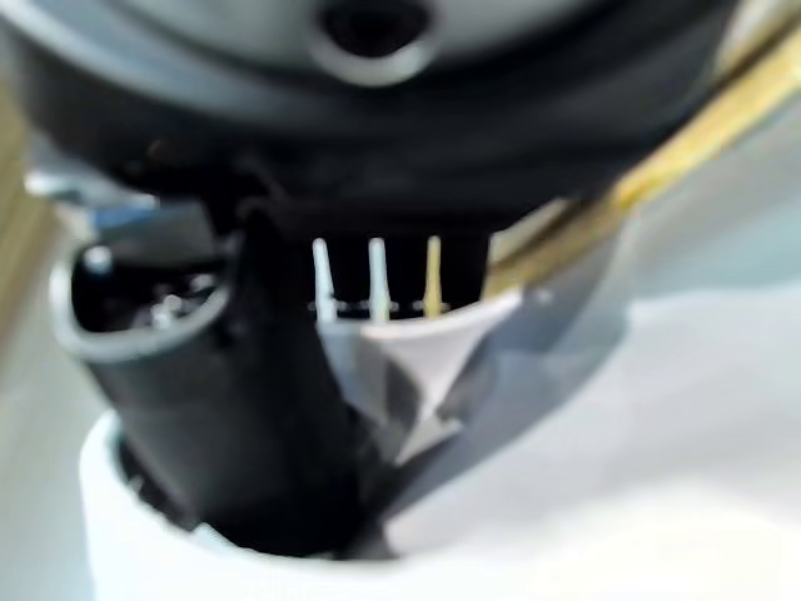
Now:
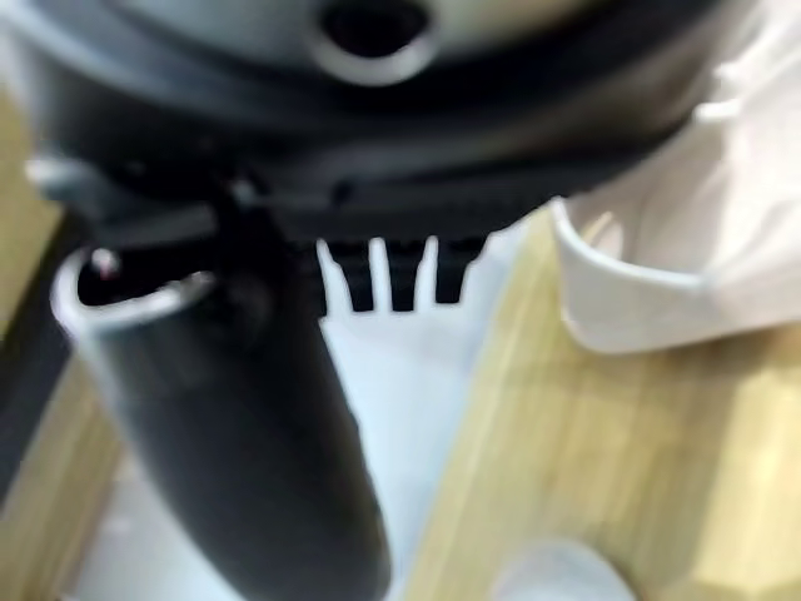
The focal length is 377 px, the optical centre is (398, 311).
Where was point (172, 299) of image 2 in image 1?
moved
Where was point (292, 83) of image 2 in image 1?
on the gripper
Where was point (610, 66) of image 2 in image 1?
on the gripper
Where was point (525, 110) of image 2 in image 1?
on the gripper
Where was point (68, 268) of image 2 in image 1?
on the gripper
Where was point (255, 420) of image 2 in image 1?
on the gripper
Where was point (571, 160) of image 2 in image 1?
on the gripper
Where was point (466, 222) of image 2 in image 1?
on the gripper
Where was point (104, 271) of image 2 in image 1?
on the gripper
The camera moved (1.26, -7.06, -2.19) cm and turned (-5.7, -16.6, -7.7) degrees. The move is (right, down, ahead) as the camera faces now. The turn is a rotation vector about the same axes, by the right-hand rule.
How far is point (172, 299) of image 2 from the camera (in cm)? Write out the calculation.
In image 1: it moved, so can't triangulate
Depth by eye ≈ 4.5 cm
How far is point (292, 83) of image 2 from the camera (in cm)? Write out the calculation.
In image 1: it moves with the camera, so can't triangulate
Depth by eye ≈ 4.2 cm
